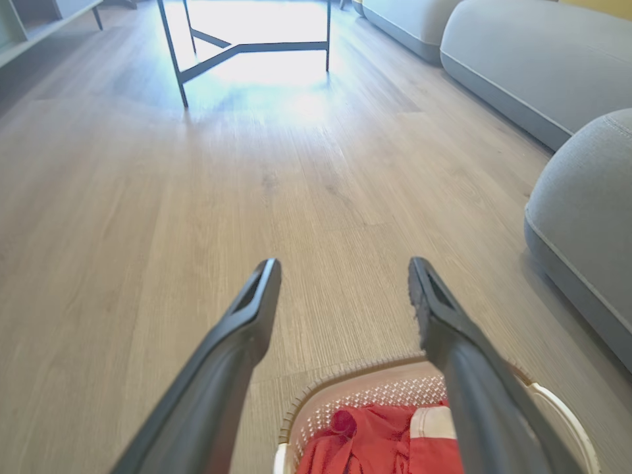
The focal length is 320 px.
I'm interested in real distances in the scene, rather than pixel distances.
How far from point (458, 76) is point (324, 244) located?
1110 mm

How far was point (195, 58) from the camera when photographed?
153.2 cm

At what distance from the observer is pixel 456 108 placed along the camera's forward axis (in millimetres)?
1205

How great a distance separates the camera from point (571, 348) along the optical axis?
0.52 meters

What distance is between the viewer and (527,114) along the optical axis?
994 millimetres

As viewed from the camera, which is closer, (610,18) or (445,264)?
(445,264)

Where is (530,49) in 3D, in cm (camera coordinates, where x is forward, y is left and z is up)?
(93.7, -69.2, 61.1)

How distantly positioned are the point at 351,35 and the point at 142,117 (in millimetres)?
1399

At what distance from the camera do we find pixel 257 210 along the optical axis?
0.80m

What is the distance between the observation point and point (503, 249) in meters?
0.69

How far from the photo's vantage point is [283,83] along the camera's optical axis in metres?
1.35

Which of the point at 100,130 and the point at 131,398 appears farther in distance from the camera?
the point at 100,130

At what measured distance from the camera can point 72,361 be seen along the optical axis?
21.87 inches

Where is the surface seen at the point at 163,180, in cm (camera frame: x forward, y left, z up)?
(89.0, 40.3, 15.1)

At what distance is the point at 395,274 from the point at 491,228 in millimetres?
292

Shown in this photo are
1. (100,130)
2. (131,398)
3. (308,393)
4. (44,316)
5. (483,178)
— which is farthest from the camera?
(100,130)

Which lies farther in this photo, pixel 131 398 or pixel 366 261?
pixel 366 261

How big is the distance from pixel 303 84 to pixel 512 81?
2.675 ft

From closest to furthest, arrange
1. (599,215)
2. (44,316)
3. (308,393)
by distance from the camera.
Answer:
(308,393) → (599,215) → (44,316)

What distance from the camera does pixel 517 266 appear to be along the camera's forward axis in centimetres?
65.0

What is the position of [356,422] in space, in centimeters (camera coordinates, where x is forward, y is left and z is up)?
(37.1, -4.6, -21.5)

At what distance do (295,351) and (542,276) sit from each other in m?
0.53

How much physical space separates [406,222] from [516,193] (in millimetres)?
357
